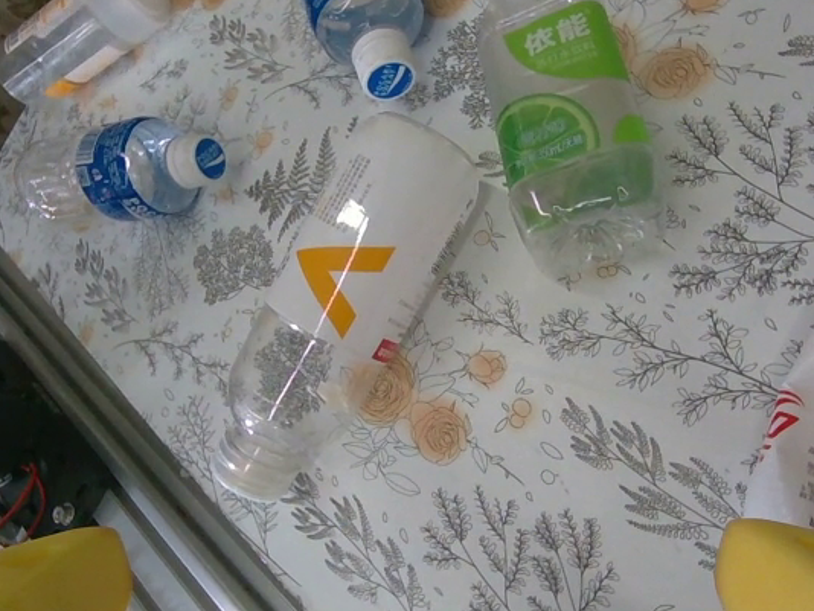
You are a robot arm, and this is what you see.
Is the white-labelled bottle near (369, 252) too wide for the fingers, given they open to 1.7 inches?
yes
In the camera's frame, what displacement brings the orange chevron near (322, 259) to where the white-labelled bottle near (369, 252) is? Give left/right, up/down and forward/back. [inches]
0.8 inches to the right / 0.1 inches up / 0.1 inches back
